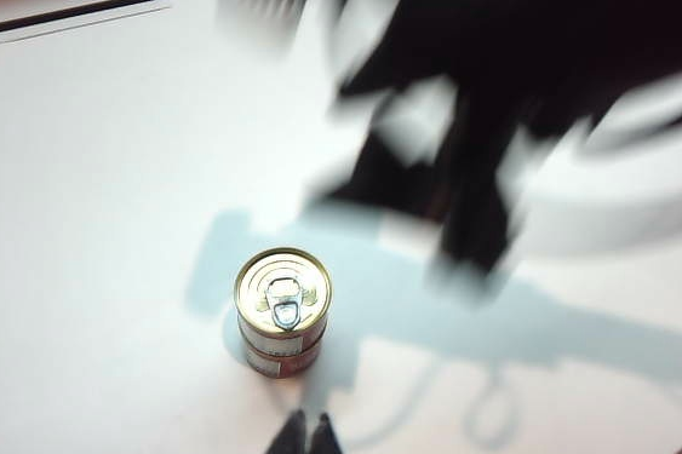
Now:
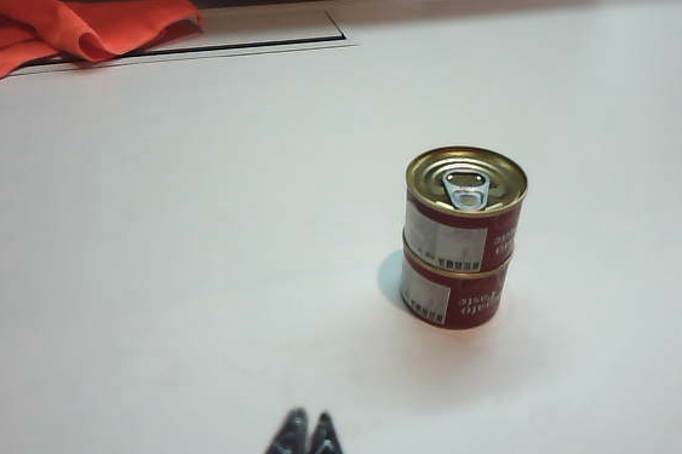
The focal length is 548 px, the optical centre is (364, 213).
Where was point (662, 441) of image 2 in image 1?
[427, 443]
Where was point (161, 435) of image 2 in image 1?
out of view
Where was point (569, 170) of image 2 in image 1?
hidden
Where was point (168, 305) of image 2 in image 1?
[40, 403]
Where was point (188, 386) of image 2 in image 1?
out of view
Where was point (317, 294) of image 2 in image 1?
[173, 364]
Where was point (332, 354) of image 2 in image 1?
[193, 423]
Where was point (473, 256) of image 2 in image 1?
[294, 348]
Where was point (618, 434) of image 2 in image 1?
[400, 444]
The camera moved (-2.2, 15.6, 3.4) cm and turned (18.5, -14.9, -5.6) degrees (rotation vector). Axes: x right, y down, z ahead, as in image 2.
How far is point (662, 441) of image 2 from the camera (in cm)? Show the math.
In image 1: (427, 443)
Lens distortion: small
With the camera's turn undone = (427, 443) rotated by (-18.5, 14.9, 5.6) degrees = (574, 739)
Shift in y = 739 - 441 = 298 px
Pixels from centre = 739 - 213 = 526 px
Depth = (focal length · move down - pixels from centre · move ahead) / shift = (548 · 15.6 - 526 · 3.4) / 298 = (8548.8 - 1788.4) / 298 = 6760.4 / 298 = 22.7 cm
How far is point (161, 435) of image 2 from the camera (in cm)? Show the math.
In image 1: out of view, so can't triangulate
Depth ≈ 22.7 cm
